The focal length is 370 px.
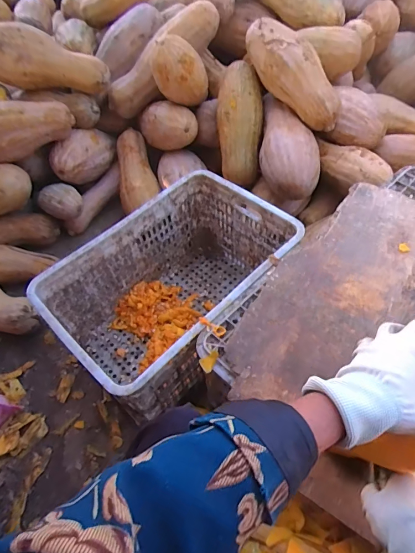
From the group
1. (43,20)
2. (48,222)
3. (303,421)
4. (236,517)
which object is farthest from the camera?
(43,20)

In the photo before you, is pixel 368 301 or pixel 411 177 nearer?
pixel 368 301

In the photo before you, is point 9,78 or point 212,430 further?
point 9,78

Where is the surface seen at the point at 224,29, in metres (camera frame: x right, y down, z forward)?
(0.054, -0.771, 1.149)

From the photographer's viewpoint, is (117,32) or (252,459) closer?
(252,459)

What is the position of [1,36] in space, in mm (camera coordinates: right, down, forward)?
(-516, -602, 924)

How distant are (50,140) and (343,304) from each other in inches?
35.42

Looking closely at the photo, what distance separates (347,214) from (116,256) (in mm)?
525

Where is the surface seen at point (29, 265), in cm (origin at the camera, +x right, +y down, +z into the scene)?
(-48.9, -3.1, 101.2)

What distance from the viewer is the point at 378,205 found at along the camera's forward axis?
78.1cm

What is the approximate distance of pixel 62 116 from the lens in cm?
102.1

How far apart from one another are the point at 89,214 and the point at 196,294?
1.507 ft

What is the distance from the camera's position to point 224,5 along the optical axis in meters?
1.081

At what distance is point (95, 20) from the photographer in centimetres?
118.8

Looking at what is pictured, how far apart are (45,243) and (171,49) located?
2.141ft

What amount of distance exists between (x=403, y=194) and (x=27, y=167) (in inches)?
39.39

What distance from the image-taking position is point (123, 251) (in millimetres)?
879

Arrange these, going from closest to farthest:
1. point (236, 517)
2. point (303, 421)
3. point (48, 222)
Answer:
1. point (236, 517)
2. point (303, 421)
3. point (48, 222)

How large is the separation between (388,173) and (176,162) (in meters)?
0.592

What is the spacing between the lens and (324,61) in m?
0.999

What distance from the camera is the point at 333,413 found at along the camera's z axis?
0.989 feet

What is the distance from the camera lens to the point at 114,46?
106.1 cm

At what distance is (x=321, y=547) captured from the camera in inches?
19.94
